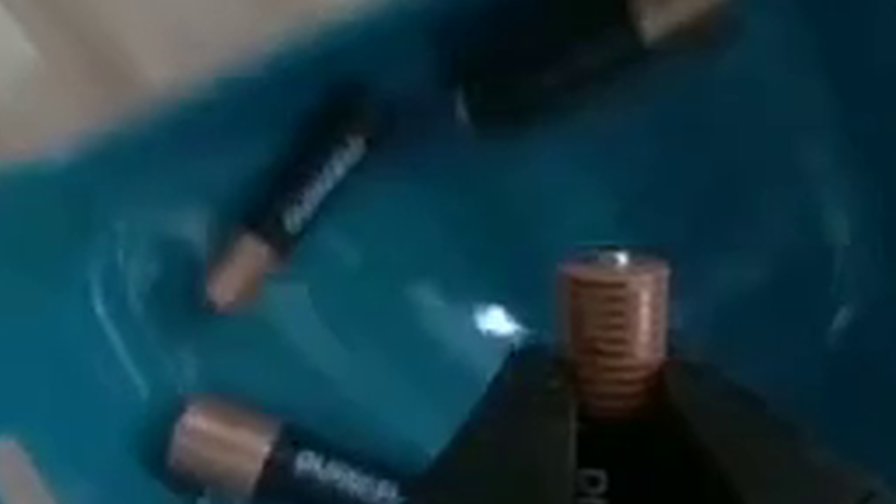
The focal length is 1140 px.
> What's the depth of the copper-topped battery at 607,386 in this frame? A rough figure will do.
about 10 centimetres
